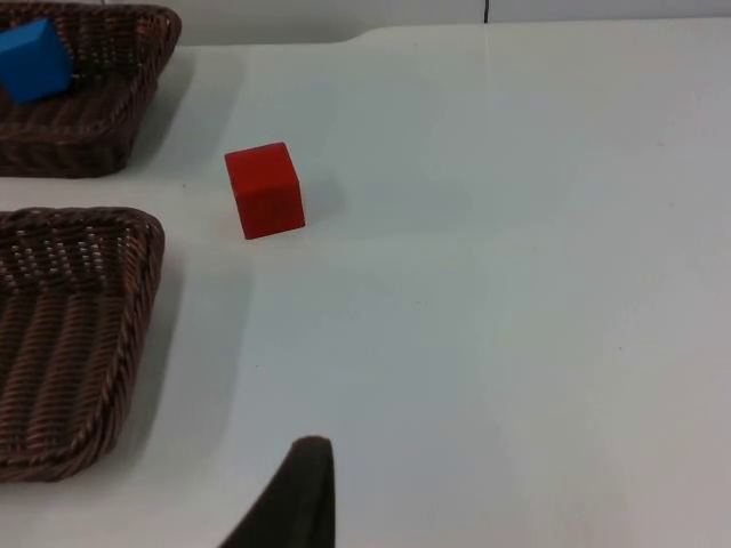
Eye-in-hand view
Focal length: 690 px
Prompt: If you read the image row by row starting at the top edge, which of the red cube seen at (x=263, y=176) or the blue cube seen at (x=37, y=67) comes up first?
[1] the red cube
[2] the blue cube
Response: [2]

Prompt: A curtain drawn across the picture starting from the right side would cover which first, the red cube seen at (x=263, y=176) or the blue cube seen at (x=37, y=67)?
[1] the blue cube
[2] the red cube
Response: [2]

